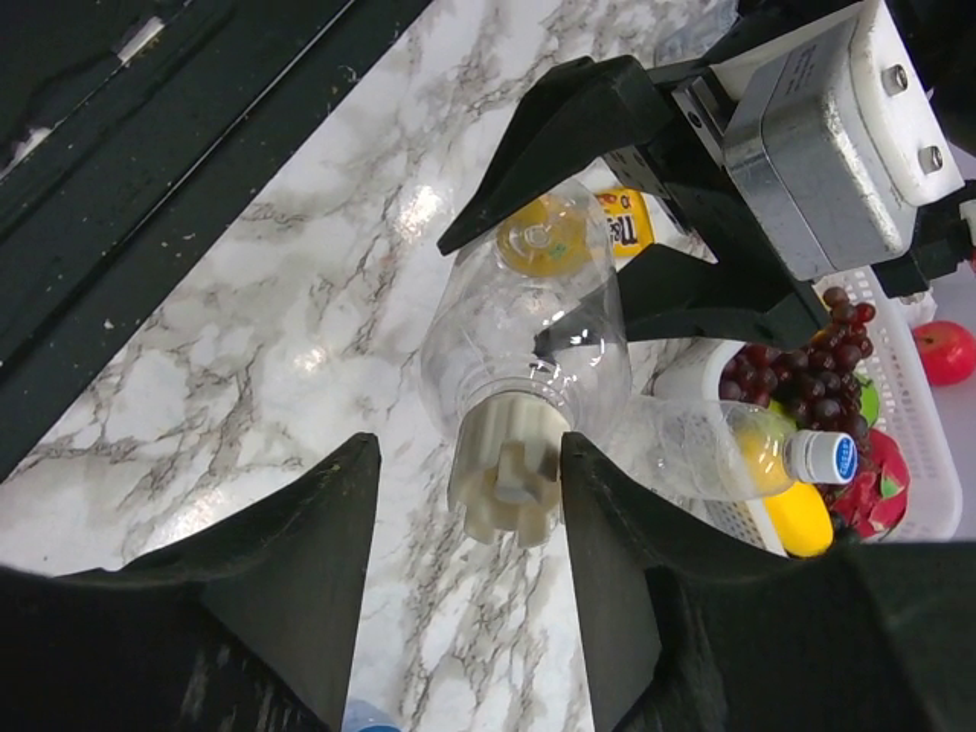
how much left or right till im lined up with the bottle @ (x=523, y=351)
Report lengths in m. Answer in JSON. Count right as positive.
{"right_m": 0.016}
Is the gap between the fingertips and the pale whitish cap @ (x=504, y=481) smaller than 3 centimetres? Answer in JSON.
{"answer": true}
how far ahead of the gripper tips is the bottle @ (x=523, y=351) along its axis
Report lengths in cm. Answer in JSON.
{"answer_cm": 3.9}
